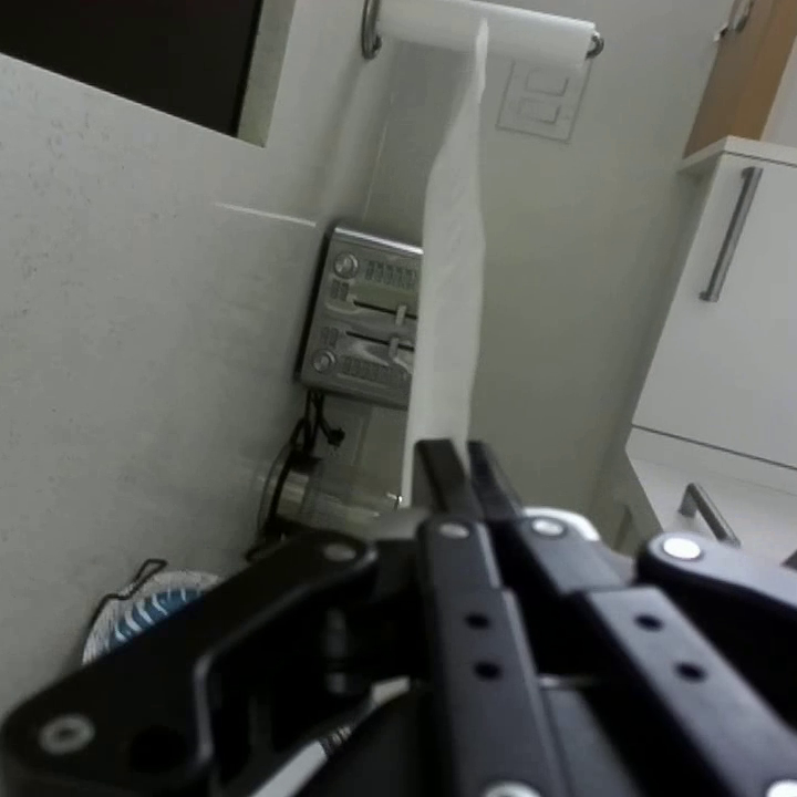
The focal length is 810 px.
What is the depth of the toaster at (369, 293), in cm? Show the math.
Actual size ≈ 23.9 cm
Edge pixels: (349, 397), (381, 237)
Size in pixels = √((381 − 349)² + (397 − 237)²) = 163 px
Distance from the camera = focal length × actual size / size in pixels = 810 × 23.9 / 163 = 118.8 cm
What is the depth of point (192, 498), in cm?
93.3
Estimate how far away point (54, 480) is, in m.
0.599
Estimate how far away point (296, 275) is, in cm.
110.9
